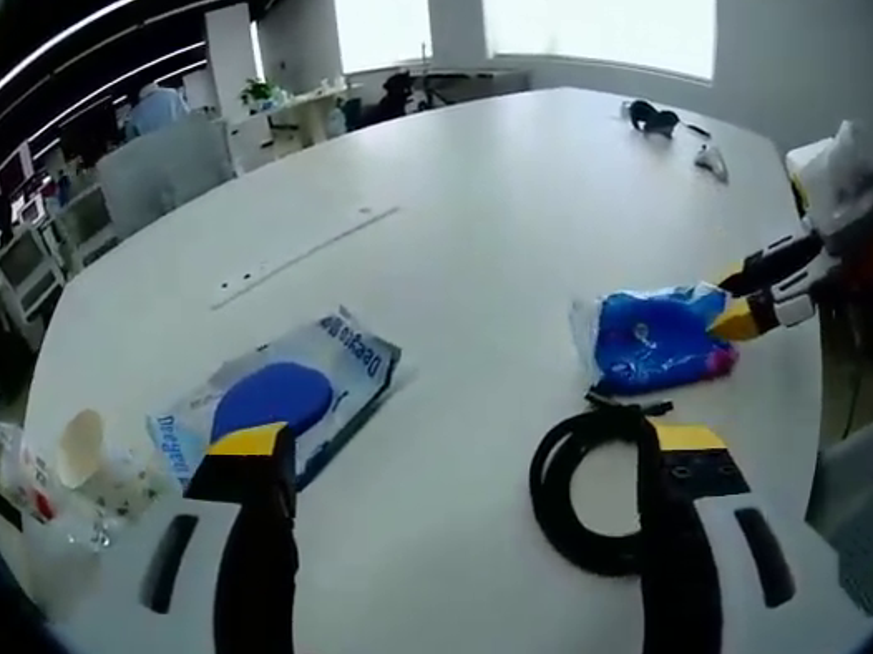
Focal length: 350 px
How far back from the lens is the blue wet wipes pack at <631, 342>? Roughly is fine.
From where the picture was taken, the blue wet wipes pack at <631, 342> is about 24 cm away.
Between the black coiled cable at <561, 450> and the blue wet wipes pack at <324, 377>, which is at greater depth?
As for the black coiled cable at <561, 450> and the blue wet wipes pack at <324, 377>, the farther away is the blue wet wipes pack.
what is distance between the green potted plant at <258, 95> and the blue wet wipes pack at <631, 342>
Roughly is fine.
The segment joining the green potted plant at <258, 95> and the blue wet wipes pack at <631, 342> has a length of 360 cm.
